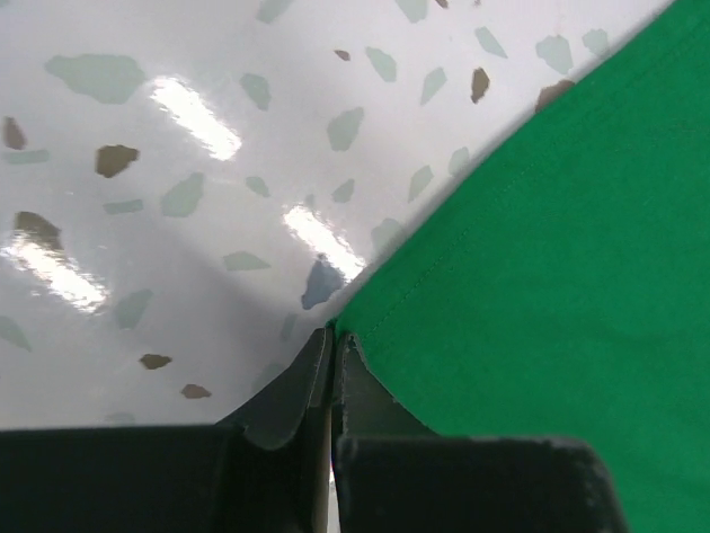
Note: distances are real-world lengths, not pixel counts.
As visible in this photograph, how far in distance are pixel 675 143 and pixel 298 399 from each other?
191 millimetres

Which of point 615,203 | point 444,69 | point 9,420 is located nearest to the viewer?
point 9,420

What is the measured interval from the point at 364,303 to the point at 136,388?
0.258ft

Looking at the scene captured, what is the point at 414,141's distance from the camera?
0.156m

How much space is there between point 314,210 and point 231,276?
35 millimetres

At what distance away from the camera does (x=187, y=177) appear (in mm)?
136

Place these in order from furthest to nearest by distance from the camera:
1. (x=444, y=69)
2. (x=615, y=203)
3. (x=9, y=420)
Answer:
(x=615, y=203) → (x=444, y=69) → (x=9, y=420)

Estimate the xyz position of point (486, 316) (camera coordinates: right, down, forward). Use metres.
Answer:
(0.051, 0.019, 0.171)

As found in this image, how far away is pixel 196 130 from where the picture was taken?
0.445 feet

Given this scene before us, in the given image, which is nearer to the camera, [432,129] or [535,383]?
[432,129]

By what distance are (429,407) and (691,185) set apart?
0.486 ft

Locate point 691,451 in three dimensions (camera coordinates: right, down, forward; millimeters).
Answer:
(161, 89, 206)

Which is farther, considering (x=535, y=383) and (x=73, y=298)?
(x=535, y=383)

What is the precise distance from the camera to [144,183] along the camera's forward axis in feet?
0.436

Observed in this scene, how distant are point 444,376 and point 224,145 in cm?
11.4

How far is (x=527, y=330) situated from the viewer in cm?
17.6

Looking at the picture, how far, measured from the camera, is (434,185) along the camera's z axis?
0.160 meters

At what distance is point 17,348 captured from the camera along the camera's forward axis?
127 mm

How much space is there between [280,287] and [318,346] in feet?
0.097

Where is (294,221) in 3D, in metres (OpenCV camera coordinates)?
(-0.020, -0.015, 0.147)

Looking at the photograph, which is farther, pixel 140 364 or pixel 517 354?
pixel 517 354

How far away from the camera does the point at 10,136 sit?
122 mm

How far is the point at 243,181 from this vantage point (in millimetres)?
141
